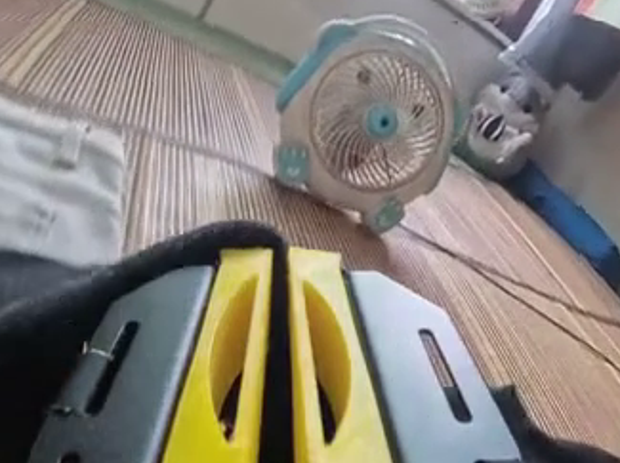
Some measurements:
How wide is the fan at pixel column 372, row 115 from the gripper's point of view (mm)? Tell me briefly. About 322 mm across.
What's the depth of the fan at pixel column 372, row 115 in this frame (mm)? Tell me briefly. Roughly 907 mm from the viewpoint.
